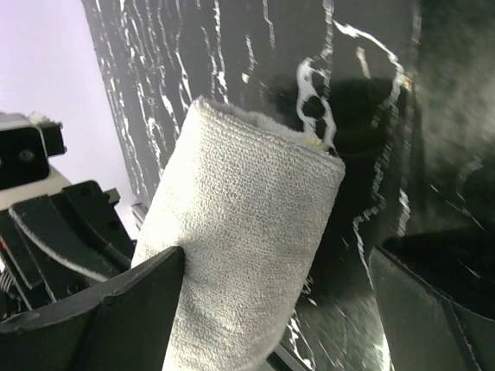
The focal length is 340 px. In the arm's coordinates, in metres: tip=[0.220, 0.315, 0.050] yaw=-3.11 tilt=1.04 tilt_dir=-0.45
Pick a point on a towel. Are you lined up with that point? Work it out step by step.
Towel: pixel (244, 198)
Spot straight below the gripper: (275, 254)
Offset right in the picture ≈ -0.004 m
Offset up in the picture ≈ 0.028 m
Picture right, in the arm's axes = (cos(yaw), sin(yaw)) = (cos(-3.11), sin(-3.11)) = (-1.000, -0.032)
Picture up, in the arm's axes = (-sin(yaw), cos(yaw)) = (0.032, -1.000)
Move = offset right · picture right + offset up · picture up = -0.004 · (-1.000, -0.032) + 0.028 · (0.032, -1.000) = (0.005, -0.028) m
New position = tip + move = (0.220, 0.315) + (0.005, -0.028) = (0.225, 0.287) m
Length of the move = √(0.005² + (-0.028)²) = 0.028 m
Lined up (within 0.02 m)? 0.028 ≥ 0.02, so no
